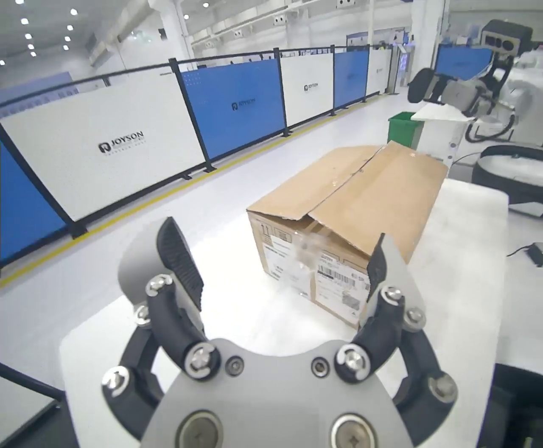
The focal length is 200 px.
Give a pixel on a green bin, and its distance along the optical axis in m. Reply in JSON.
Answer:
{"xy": [401, 124], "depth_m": 1.721}

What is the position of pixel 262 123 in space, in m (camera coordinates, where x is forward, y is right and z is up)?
(2.754, -0.195, 1.379)

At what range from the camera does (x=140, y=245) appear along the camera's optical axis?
0.090m

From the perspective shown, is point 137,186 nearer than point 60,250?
No

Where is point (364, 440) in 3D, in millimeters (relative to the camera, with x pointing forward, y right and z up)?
(42, 20, -49)

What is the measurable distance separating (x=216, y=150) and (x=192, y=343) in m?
2.692

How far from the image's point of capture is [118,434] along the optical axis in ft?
0.809

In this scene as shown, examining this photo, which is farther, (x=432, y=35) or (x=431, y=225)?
(x=432, y=35)

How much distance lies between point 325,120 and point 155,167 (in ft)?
9.286

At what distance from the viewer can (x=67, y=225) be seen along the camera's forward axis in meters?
1.736

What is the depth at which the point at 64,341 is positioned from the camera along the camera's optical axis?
13.99 inches

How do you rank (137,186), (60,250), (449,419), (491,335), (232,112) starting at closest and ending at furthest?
(449,419) → (491,335) → (60,250) → (137,186) → (232,112)

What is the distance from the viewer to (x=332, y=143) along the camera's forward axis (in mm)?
2693

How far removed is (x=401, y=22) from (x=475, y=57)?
5.549ft

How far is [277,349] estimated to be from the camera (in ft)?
1.038

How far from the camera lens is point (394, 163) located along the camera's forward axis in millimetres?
349

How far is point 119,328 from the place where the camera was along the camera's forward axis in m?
0.370

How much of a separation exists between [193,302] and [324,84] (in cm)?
389.2
